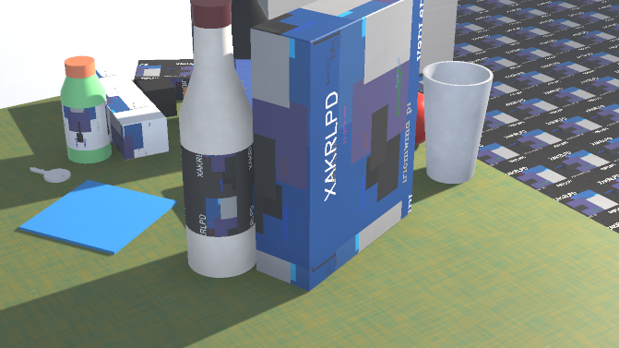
distance camera the cup seen at <454, 117>
Use centimetres. about 93.3 centimeters
Measure how far the surface at <423, 232> and the tile seen at <99, 216> are from each other. Use centimetres. about 30.3 centimeters
Give me the depth of the tile seen at <99, 216>. Use centimetres. about 90.5 centimeters
Looking at this photo, what's the depth of the surface at <187, 238>, in centimetres? about 82.1 centimeters
Tell me the distance from the viewpoint to the surface at <132, 137>. Use centimetres. about 101.0 centimeters
Depth of the bottle seen at <217, 150> from the viewer, in centimetres? about 76.3 centimeters
distance the surface at <99, 223> and the bottle seen at <217, 150>
Use centimetres. about 18.9 centimeters
